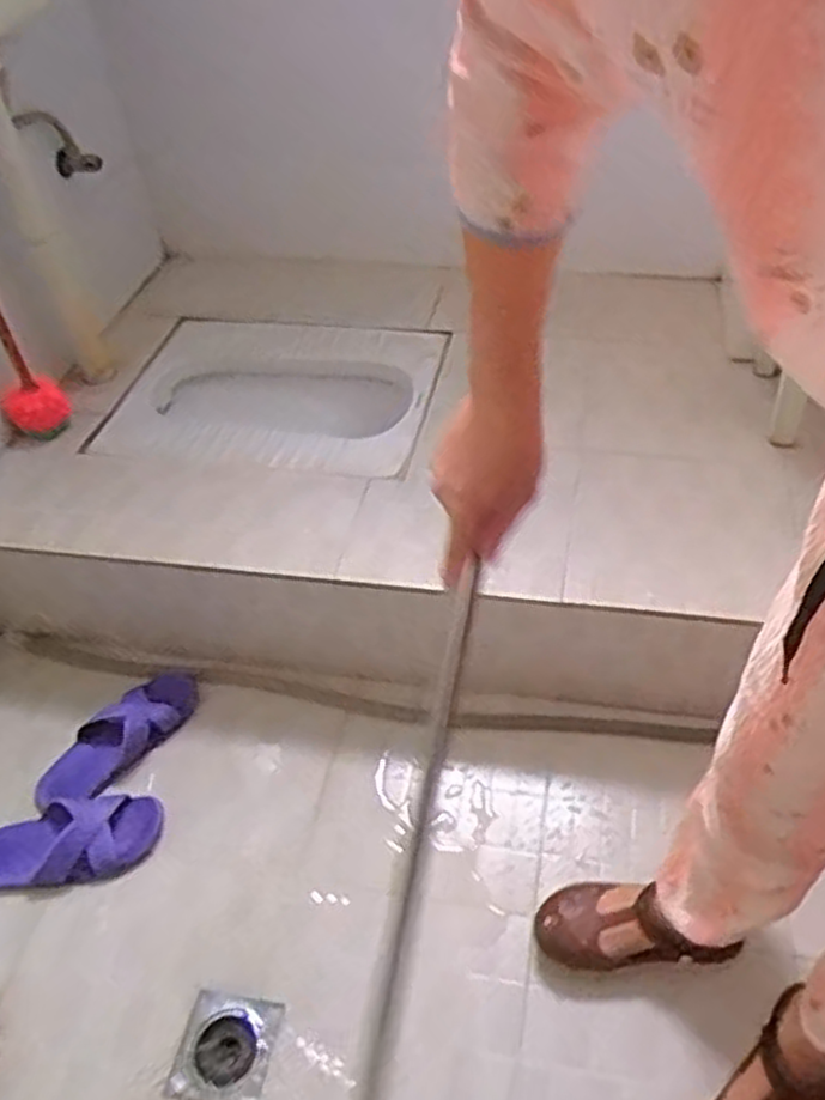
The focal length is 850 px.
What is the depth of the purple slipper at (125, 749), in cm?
121.6
